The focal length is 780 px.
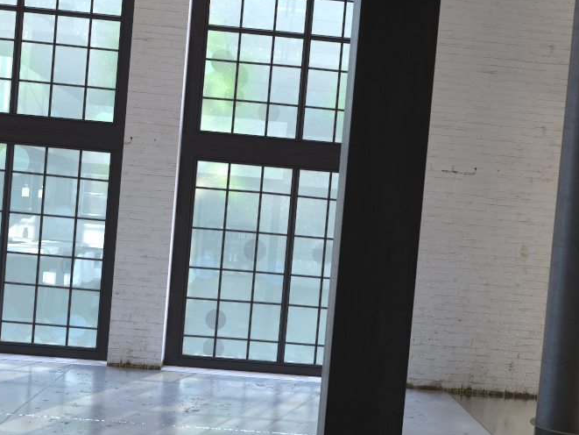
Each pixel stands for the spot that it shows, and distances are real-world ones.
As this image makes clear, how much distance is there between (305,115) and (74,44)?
2530mm

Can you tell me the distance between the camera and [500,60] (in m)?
8.09

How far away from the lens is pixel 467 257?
8.08m

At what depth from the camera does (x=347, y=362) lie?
1.55 meters

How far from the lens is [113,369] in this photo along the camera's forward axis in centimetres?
780

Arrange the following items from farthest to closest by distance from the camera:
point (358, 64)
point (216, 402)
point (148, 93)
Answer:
point (148, 93)
point (216, 402)
point (358, 64)

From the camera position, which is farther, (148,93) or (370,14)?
(148,93)

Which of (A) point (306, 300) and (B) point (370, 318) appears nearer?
(B) point (370, 318)

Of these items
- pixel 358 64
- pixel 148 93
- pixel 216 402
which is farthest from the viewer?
pixel 148 93

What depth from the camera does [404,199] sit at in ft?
5.08

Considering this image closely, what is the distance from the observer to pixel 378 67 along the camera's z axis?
155 centimetres

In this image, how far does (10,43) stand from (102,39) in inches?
37.6

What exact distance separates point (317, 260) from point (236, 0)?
2881 mm

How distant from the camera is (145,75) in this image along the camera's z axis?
314 inches

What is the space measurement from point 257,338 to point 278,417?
1953 mm

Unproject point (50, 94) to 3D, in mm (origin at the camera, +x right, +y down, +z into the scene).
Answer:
(-2508, -1289, 8242)

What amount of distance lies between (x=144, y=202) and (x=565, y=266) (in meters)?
4.13

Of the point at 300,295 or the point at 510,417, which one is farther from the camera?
the point at 300,295

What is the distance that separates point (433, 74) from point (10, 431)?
4.87 m

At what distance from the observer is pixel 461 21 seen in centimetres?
808

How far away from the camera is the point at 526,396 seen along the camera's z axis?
8.10 meters

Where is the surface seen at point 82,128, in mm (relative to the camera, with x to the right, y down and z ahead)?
(-2164, -929, 8208)

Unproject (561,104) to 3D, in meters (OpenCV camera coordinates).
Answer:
(2.83, -1.17, 8.11)
